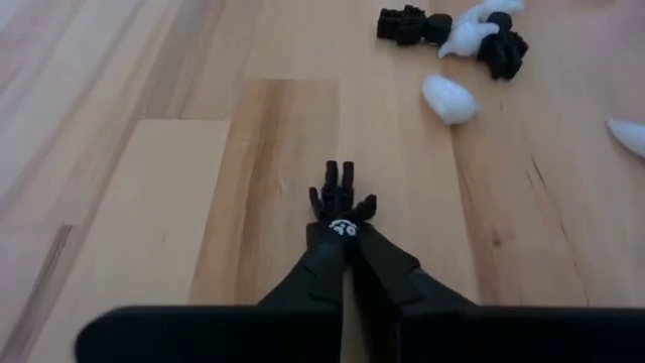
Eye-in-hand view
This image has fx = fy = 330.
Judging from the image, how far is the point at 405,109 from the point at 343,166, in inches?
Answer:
1.7 in.
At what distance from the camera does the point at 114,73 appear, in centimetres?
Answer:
15.6 cm.
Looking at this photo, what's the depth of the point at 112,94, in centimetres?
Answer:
14.9 cm.
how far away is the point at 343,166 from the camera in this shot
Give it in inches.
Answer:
4.9 in.
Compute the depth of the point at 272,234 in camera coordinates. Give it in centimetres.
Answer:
11.6 cm.
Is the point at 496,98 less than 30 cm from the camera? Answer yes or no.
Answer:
Yes.
